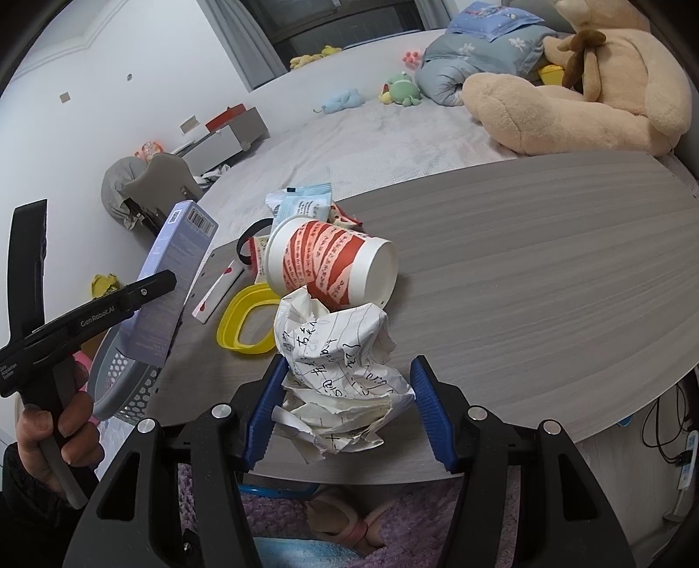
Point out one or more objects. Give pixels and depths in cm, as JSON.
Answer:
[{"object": "paper", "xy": [341, 375], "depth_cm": 9.7}]

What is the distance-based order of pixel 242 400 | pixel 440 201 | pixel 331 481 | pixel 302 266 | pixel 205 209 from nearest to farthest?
pixel 242 400 < pixel 331 481 < pixel 302 266 < pixel 440 201 < pixel 205 209

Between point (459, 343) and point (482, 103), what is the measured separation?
1.765ft

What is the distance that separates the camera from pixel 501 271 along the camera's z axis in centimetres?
17.9

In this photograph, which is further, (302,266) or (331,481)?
(302,266)

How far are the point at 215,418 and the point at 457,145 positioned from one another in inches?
28.06

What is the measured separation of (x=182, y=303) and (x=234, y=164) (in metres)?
1.509

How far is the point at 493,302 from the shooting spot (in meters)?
0.166

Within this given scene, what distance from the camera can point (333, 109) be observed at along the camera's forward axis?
1.328m

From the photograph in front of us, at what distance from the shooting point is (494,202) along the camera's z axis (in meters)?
0.228

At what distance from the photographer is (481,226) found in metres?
0.215

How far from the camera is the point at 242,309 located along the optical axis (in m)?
0.253

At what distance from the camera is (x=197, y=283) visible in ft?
1.145

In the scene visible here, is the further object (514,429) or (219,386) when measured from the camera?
(219,386)

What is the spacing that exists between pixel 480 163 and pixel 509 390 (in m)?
0.516

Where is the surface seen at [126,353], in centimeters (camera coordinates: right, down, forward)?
(-18.2, 5.0, 15.7)

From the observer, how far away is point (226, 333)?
0.233m

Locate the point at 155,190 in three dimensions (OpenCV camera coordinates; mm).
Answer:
(-1103, -575, 1140)
